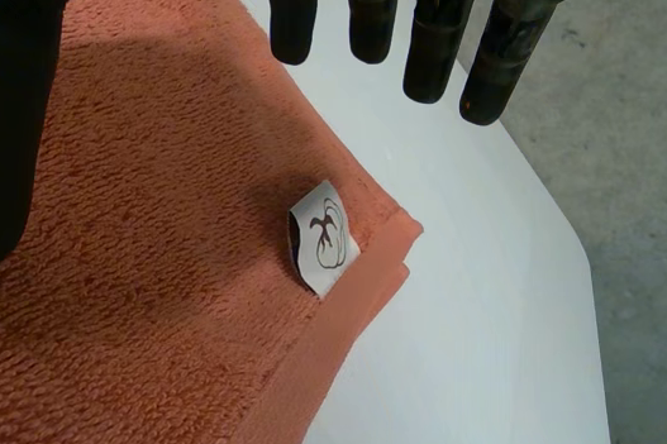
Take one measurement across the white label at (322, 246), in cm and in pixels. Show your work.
Real span ≈ 3.3 cm
Endpoints: (305, 197), (335, 281)
Apparent span = √((335 − 305)² + (281 − 197)²) = 89 px
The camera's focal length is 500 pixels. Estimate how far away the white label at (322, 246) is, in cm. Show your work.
Depth = focal length × real span / apparent span = 500 × 3.3 / 89 = 18.5 cm
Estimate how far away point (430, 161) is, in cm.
34.6
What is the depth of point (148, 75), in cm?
16.7
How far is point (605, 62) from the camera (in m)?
0.53
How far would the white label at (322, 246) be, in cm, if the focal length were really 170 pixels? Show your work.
Depth = focal length × real span / apparent span = 170 × 3.3 / 89 = 6.3 cm
